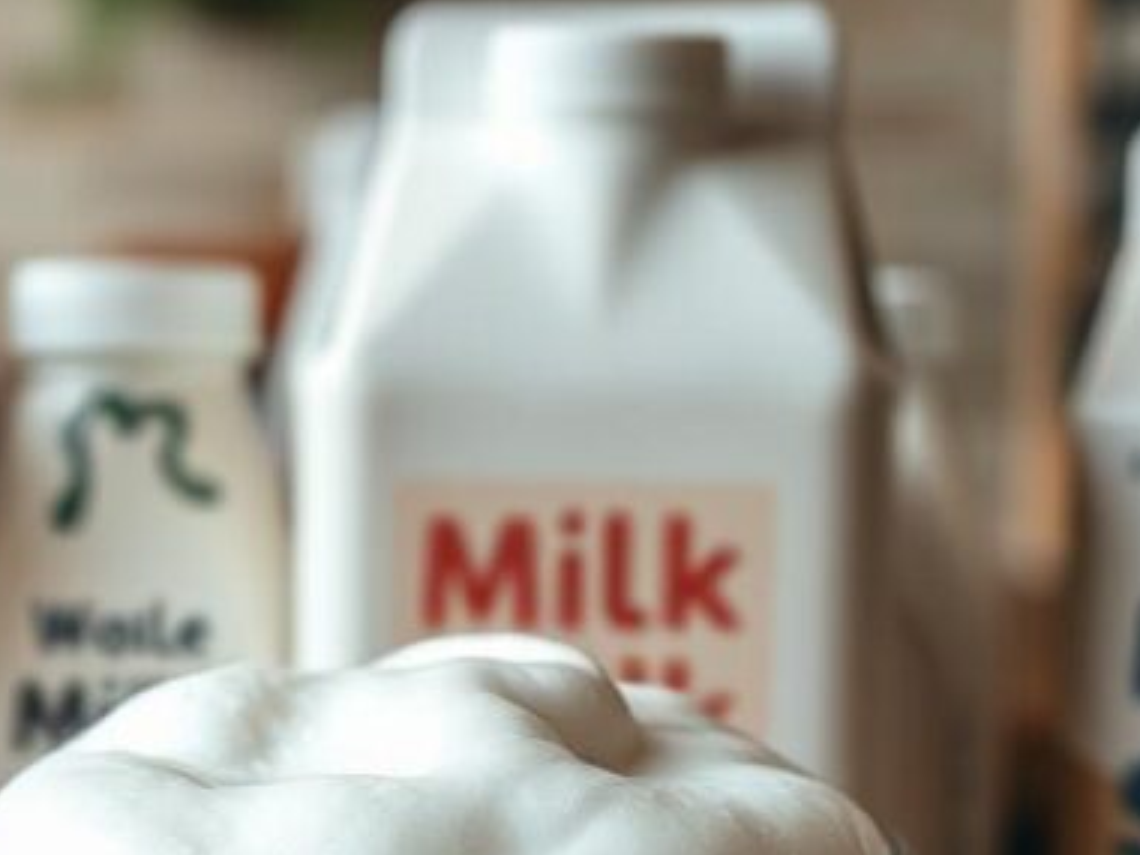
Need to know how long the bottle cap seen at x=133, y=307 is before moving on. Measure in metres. About 0.040 m, I think.
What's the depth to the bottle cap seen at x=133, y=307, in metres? The camera is 0.693 m from the bottle cap seen at x=133, y=307.
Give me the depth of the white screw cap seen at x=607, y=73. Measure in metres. Approximately 0.672 m.
